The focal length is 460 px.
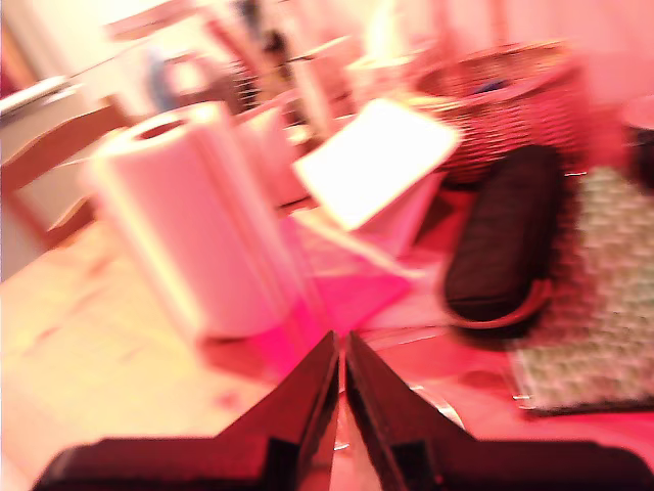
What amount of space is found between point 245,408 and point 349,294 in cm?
14.9

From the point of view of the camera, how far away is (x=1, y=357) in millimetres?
586

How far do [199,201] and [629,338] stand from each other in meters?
0.34

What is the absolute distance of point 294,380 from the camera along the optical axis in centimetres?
10.0

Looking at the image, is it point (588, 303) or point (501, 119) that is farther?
point (501, 119)

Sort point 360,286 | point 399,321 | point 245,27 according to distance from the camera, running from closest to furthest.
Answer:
point 399,321 < point 360,286 < point 245,27

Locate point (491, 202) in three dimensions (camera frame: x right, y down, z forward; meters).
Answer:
(0.148, -0.043, 0.437)

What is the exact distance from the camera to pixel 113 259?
71.1cm

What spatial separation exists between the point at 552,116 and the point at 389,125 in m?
0.18

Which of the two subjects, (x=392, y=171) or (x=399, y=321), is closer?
(x=399, y=321)

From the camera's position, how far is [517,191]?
43.0cm

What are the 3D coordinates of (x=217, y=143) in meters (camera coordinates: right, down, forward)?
(-0.095, -0.085, 0.376)

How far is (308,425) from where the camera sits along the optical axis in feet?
0.27

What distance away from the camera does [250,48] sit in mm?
816

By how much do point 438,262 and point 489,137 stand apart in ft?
0.49

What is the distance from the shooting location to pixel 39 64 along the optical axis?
5.777 ft

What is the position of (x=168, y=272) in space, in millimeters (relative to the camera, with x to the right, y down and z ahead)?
(-151, 22, 422)

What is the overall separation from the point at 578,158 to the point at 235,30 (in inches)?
23.38

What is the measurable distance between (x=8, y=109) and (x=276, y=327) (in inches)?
63.47

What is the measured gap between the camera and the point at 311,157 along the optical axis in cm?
63.4

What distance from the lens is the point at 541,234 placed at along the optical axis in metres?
0.38

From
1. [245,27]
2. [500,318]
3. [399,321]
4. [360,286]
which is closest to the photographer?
[500,318]

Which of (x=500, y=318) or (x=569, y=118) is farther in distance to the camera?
(x=569, y=118)
